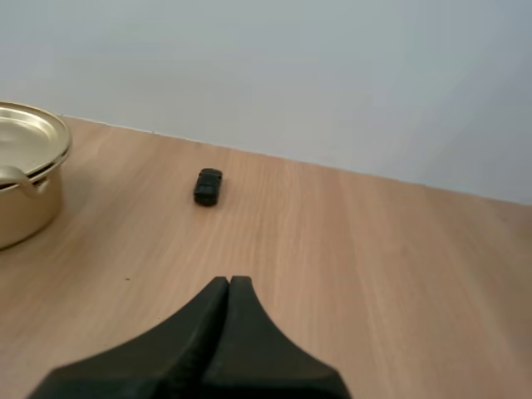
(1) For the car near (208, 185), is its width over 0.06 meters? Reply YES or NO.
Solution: NO
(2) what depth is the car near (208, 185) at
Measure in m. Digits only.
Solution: 0.363
